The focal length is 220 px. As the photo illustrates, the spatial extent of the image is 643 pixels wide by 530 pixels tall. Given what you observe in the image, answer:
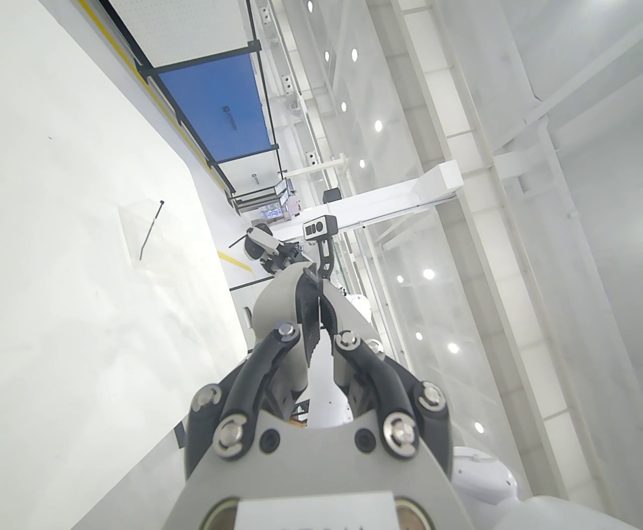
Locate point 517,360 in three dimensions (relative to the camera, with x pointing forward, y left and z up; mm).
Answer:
(2680, -2431, -1104)

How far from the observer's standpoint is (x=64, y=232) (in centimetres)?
22.8

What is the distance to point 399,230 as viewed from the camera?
4.060 m

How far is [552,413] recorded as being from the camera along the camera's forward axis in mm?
2598

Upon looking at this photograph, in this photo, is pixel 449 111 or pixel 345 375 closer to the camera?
pixel 345 375

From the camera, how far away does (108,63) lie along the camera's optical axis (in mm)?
1188

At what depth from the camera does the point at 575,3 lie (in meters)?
1.818

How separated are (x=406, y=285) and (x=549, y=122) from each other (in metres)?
2.765

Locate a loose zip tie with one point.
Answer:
(149, 230)

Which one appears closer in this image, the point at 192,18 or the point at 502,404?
the point at 192,18

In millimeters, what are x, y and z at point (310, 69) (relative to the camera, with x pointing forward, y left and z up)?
(4433, 70, 3944)

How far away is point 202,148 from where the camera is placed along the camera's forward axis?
7.225 ft

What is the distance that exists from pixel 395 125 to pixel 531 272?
2.713 metres

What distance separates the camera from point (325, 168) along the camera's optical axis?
14.170 feet

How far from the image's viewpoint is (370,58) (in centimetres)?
351.9

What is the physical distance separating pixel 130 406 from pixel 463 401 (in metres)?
4.739

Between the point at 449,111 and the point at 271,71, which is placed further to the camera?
the point at 271,71

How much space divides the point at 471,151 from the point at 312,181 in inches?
100.47
